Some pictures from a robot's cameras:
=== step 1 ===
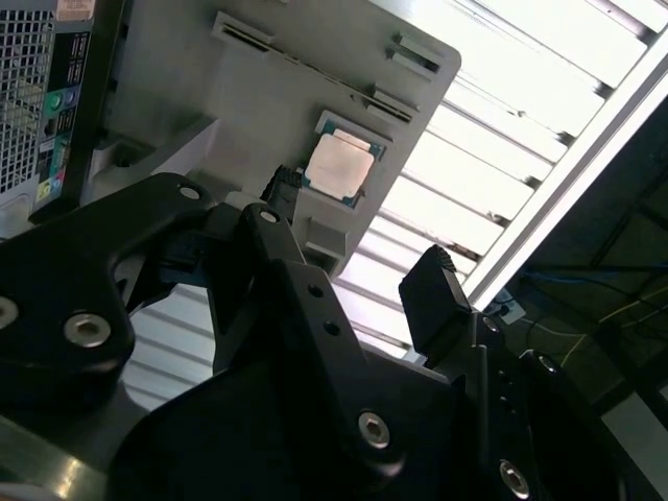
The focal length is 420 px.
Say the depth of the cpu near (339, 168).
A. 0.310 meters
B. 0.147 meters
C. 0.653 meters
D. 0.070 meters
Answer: A
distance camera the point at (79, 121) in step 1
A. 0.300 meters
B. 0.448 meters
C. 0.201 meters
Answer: A
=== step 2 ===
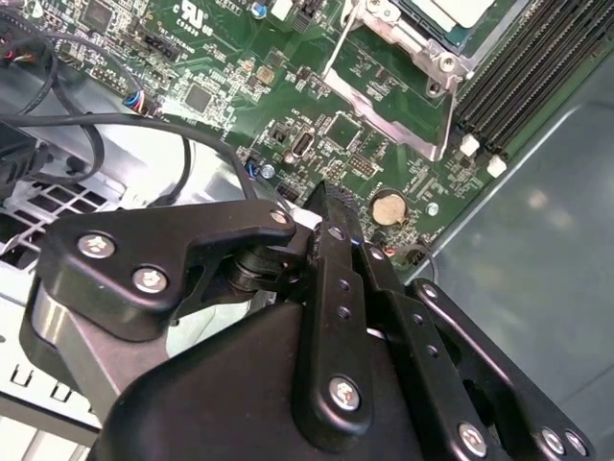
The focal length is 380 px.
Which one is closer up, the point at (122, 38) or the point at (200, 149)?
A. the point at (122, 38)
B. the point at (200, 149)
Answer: A
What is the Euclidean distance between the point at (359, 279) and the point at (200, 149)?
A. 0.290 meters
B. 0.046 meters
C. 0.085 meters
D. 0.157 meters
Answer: D
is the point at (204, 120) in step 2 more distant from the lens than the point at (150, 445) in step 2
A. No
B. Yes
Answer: B
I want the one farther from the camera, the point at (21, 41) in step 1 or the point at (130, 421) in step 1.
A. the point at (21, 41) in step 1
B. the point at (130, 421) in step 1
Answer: A
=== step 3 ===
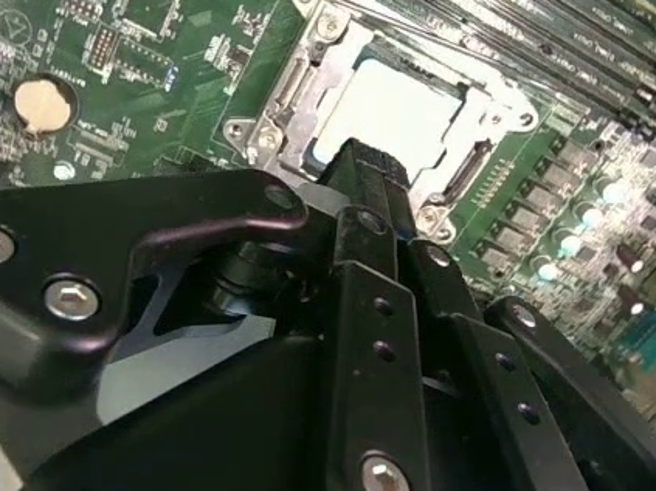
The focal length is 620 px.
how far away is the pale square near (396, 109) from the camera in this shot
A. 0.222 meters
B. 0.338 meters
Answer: A
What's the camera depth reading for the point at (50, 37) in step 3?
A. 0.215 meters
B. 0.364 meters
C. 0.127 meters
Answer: A
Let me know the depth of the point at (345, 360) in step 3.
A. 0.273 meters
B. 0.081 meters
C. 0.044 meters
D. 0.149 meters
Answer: B
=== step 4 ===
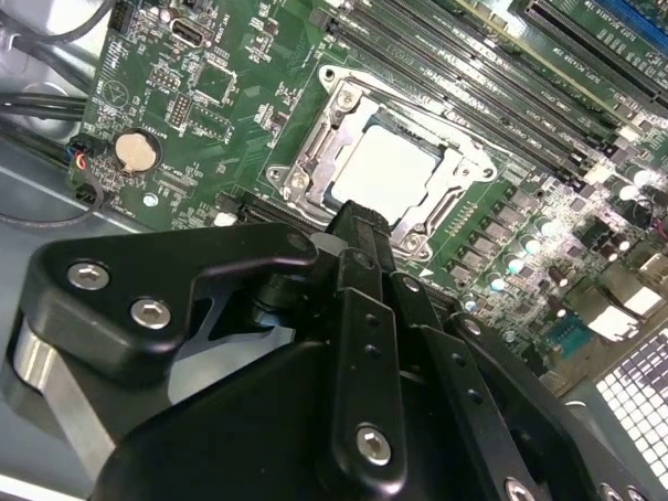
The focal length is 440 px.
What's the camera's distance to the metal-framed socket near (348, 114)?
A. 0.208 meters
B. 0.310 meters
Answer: A
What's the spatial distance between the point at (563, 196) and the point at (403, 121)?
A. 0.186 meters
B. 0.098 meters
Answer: B
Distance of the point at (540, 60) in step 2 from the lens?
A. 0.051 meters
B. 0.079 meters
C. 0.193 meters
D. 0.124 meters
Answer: C
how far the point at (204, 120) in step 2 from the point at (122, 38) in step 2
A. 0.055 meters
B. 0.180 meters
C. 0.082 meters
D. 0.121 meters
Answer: A
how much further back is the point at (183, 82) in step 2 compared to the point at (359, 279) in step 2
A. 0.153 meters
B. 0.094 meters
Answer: B
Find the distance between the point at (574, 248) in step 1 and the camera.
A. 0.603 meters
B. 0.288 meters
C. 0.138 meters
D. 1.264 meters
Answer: D
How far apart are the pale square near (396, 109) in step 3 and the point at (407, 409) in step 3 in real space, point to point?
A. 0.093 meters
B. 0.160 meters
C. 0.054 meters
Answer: B
